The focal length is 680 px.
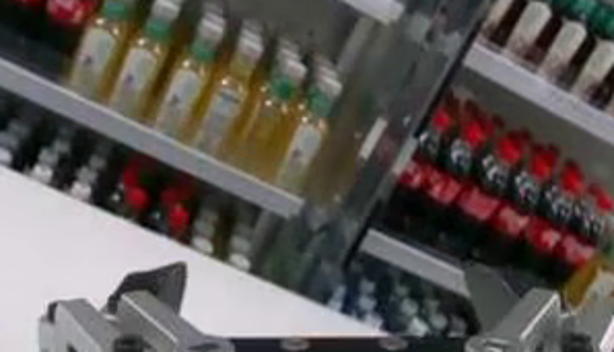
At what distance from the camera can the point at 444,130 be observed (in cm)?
116.0

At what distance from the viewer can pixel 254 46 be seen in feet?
3.524

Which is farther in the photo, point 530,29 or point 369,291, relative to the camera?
point 369,291

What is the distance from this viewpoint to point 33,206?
22.03 inches

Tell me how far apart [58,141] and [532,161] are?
0.847 m

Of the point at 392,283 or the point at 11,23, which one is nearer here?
the point at 11,23

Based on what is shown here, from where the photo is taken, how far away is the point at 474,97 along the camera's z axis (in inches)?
57.07

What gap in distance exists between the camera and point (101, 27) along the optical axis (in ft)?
3.340

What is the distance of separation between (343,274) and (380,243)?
113 mm

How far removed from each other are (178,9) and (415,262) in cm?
58.2

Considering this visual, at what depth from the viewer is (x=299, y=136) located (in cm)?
111.4

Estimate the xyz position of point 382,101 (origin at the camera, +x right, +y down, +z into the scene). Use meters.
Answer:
(0.114, -0.114, 1.032)

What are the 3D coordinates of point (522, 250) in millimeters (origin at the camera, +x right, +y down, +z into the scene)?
(386, 130, 1249)

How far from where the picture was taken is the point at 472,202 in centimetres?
119.7

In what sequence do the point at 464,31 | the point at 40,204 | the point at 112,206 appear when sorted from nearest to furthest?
1. the point at 40,204
2. the point at 464,31
3. the point at 112,206

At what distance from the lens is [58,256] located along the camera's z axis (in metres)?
0.518

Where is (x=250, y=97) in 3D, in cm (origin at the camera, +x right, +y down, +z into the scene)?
(-9.3, -12.9, 110.2)

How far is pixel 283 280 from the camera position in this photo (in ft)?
3.660

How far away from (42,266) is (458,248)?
2.850ft

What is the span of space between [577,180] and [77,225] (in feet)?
3.147

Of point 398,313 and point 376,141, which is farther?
point 398,313

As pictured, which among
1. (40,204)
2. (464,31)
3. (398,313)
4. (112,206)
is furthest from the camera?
(398,313)

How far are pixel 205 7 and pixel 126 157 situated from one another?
0.305m
